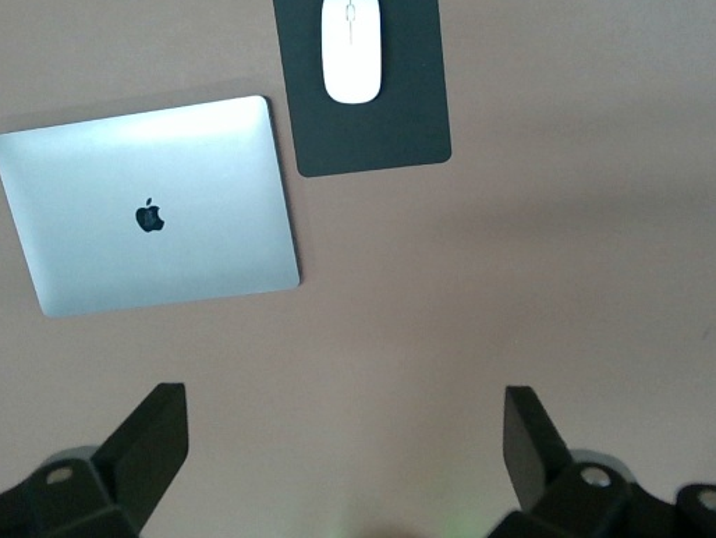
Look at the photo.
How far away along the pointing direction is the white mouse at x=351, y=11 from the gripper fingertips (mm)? 379 millimeters or so.
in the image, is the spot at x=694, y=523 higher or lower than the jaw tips In the image, the spot at x=694, y=523 appears lower than the jaw tips.
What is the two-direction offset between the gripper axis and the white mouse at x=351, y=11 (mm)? Go 17 millimeters to the left and 221 millimeters up.
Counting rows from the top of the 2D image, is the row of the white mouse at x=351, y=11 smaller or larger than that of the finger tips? The row number is smaller for the white mouse at x=351, y=11.
